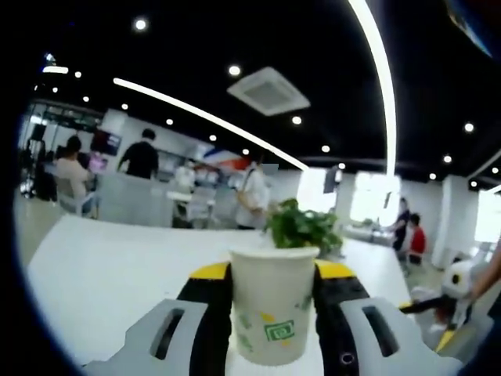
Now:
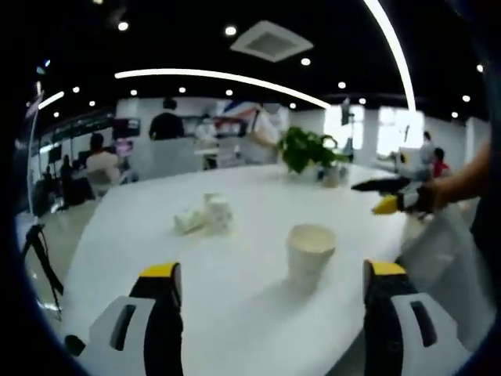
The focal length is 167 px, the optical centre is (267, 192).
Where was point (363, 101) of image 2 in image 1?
[342, 166]
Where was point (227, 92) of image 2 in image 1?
[211, 137]
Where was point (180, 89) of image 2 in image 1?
[168, 120]
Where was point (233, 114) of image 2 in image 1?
[213, 162]
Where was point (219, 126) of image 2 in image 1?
[197, 171]
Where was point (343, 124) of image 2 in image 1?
[326, 190]
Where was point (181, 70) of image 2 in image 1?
[174, 100]
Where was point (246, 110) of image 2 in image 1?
[226, 161]
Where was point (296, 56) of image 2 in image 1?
[289, 113]
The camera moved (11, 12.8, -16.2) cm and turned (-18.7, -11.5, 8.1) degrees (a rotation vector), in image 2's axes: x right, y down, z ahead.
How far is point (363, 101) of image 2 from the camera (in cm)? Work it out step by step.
Match in image 1: (342, 166)
Lens distortion: too large to triangulate
Depth ≈ 426.6 cm
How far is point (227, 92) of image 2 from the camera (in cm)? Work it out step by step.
Match in image 1: (211, 137)
Lens distortion: too large to triangulate
Depth ≈ 483.2 cm
